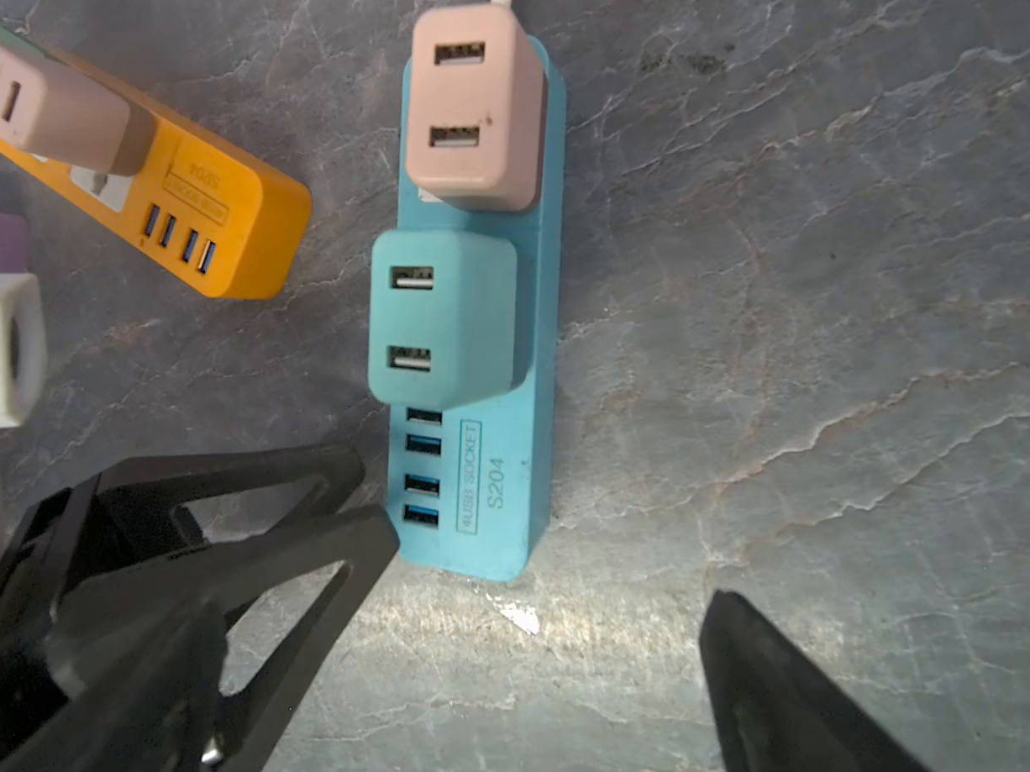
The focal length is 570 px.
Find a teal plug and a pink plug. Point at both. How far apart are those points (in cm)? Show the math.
Teal plug: pixel (443, 316), depth ≈ 13.4 cm
Pink plug: pixel (470, 107), depth ≈ 13.0 cm
Offset across the image ≈ 4.5 cm
Depth offset = 13.4 − 13.0 = 0.4 cm
Total distance = √(offset across the image² + depth offset²) = √(4.5² + 0.4²) = 4.5 cm
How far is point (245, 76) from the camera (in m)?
0.25
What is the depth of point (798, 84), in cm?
17.5
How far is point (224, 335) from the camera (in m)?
0.25
